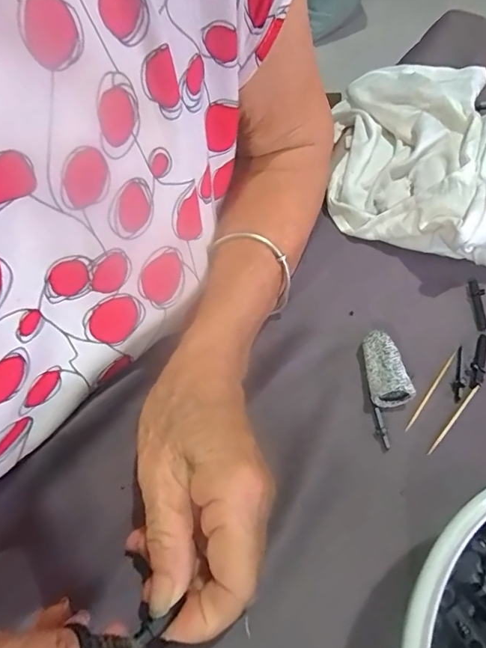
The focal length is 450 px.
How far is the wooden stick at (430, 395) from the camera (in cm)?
28.2
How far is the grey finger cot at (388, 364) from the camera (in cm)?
27.6
